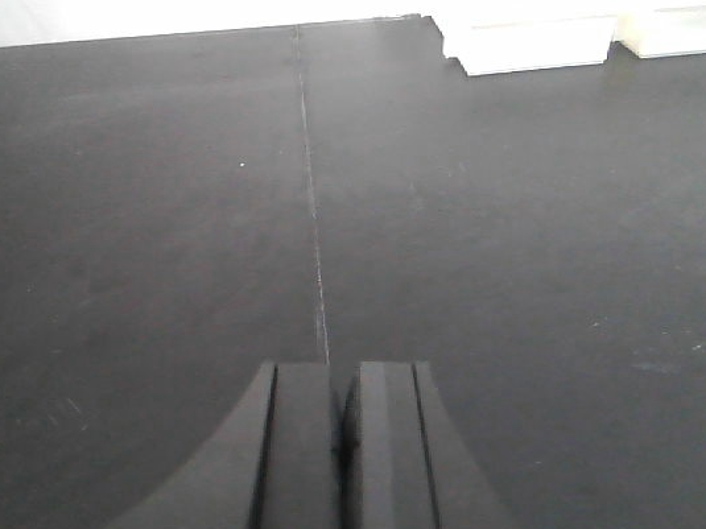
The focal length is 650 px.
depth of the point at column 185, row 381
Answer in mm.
304 millimeters
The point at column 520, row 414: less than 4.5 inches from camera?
no
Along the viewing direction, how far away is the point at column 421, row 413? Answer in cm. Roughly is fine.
10 centimeters
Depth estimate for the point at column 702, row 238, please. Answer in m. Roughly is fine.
0.38 meters
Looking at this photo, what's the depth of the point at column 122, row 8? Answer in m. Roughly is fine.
0.74 meters
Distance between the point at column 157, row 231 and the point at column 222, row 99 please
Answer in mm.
216 millimeters
